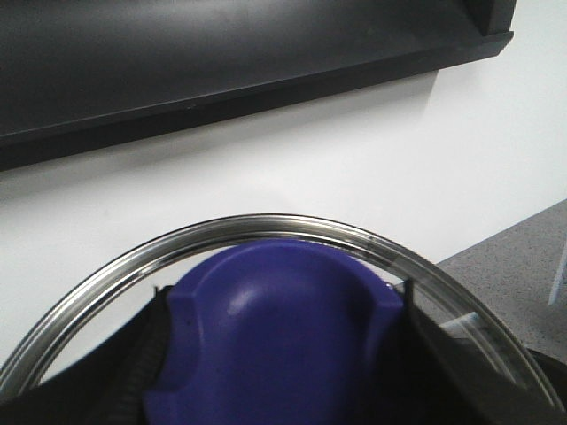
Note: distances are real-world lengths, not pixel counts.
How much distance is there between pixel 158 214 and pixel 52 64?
0.492 feet

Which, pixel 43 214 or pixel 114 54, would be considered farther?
pixel 43 214

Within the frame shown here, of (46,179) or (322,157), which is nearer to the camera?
(46,179)

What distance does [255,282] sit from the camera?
113 mm

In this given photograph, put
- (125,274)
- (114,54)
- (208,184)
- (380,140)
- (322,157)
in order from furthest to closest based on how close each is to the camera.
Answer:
(380,140) > (322,157) > (208,184) > (114,54) > (125,274)

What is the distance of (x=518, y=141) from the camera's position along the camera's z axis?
0.610m

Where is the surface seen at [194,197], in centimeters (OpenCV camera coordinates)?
(-7.8, 0.2, 38.1)

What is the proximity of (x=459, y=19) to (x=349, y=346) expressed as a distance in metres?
0.374

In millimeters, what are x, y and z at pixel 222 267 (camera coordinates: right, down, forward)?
(-16, 18, 110)

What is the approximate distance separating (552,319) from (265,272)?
0.545m

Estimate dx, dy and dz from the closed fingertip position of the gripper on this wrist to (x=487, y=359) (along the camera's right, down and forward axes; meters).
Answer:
(0.070, 0.024, 0.035)

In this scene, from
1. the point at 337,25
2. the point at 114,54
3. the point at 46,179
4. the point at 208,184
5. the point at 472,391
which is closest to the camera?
the point at 472,391

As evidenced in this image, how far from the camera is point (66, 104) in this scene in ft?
0.831

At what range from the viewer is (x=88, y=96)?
0.849ft

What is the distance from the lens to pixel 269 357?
10.6 cm

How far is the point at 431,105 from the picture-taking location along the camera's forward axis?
0.493 metres

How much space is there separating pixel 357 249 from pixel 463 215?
0.486 m

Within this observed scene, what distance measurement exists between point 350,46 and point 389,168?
0.188 m

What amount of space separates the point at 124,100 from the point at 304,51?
0.136 meters

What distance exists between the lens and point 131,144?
335 millimetres

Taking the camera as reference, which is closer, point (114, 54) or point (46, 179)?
point (114, 54)

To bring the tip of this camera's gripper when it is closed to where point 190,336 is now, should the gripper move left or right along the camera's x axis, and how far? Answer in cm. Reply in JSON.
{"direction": "left", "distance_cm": 2.1}

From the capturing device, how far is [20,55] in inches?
9.70

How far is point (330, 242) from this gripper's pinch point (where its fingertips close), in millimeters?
68

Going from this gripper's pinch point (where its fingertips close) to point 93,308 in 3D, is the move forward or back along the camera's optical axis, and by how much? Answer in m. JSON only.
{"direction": "forward", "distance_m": 0.043}

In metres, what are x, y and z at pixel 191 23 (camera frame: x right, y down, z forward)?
(-0.061, -0.114, 0.292)

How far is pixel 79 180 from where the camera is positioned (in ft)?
1.066
